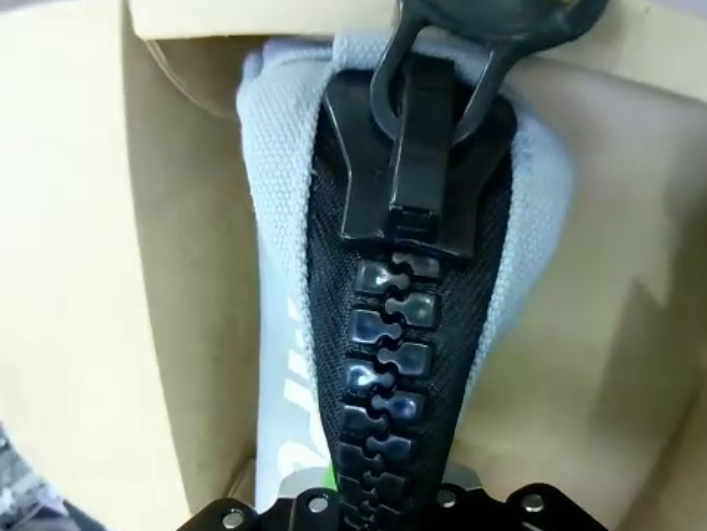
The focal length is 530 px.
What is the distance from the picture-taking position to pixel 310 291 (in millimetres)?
91

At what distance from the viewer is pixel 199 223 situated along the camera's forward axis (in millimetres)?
173

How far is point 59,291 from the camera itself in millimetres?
179

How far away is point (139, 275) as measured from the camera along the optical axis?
0.154m

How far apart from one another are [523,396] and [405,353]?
0.149 meters

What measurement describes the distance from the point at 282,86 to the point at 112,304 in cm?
10.4

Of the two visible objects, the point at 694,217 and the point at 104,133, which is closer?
the point at 104,133

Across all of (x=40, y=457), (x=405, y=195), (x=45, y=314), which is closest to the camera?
(x=405, y=195)

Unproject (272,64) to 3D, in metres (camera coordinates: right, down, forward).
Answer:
(-0.017, -0.044, 0.111)

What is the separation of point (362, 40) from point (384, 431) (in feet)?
0.236

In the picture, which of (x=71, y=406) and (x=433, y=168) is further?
(x=71, y=406)

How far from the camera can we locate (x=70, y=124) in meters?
0.141

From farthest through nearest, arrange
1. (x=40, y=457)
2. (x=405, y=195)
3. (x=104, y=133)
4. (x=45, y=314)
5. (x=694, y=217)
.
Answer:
1. (x=40, y=457)
2. (x=45, y=314)
3. (x=694, y=217)
4. (x=104, y=133)
5. (x=405, y=195)

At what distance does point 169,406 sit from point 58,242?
7.0cm

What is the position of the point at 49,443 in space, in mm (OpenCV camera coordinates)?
(-160, 91, 241)

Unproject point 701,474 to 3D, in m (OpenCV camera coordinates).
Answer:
(0.116, 0.067, 0.142)

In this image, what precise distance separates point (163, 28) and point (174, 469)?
16.0cm

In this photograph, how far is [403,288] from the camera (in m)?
0.084

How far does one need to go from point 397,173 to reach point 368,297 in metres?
0.020

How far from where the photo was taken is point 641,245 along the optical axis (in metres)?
0.171

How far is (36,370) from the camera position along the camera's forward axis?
21.7 centimetres

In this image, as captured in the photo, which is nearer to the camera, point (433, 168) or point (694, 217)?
point (433, 168)

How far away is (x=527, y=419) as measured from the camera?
21.8 centimetres
